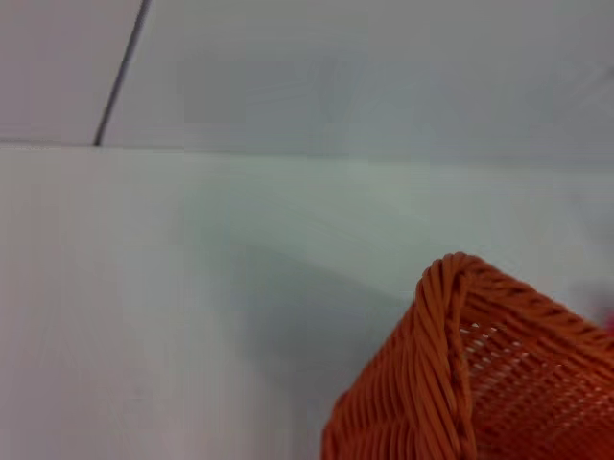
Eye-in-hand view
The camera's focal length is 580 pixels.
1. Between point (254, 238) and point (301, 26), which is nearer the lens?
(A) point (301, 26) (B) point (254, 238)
(A) point (301, 26)
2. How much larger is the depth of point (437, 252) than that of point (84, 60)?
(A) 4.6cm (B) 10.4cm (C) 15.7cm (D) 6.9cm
(C) 15.7cm
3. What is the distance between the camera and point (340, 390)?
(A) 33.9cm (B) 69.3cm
(A) 33.9cm
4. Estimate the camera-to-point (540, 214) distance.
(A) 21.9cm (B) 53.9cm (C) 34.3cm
(B) 53.9cm
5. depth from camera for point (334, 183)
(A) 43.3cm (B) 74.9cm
(A) 43.3cm
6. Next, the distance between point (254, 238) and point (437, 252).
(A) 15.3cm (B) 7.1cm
(A) 15.3cm
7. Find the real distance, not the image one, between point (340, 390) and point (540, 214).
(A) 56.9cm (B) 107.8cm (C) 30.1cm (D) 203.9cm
(C) 30.1cm
